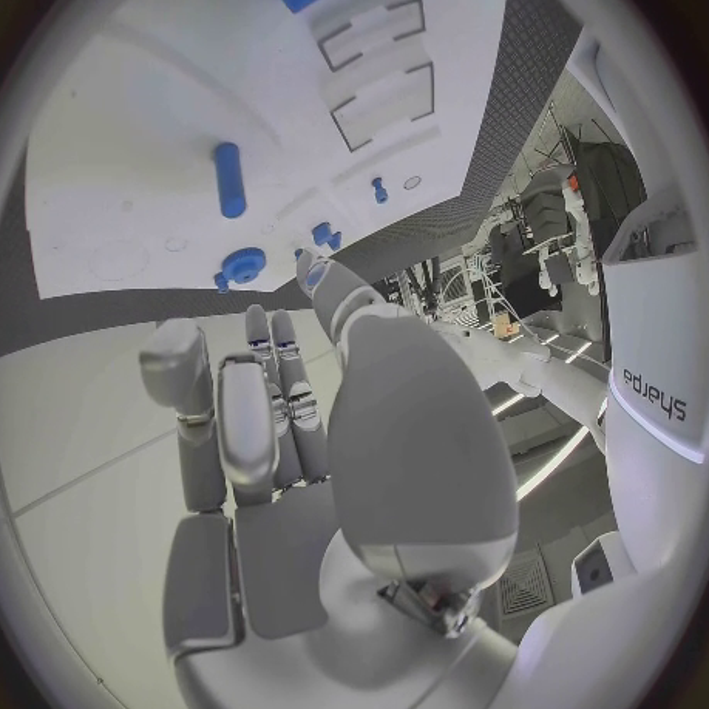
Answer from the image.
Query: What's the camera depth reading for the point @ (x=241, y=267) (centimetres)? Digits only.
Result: 24.4
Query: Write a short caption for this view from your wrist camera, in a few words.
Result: Robot hand beside small parts
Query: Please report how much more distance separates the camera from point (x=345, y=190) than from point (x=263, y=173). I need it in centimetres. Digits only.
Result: 6.2
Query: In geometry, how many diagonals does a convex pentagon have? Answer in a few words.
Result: Five diagonals
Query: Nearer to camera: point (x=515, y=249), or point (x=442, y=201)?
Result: point (x=442, y=201)
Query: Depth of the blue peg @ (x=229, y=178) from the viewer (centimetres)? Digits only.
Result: 9.4
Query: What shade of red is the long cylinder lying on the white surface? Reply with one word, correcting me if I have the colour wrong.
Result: Blue
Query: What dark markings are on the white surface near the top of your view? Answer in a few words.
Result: Corner brackets outlining rectangles
